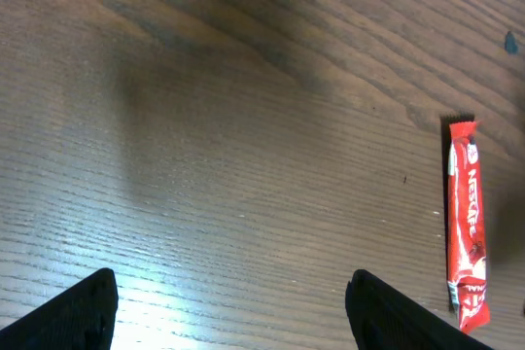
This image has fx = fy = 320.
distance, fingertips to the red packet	0.21 m.
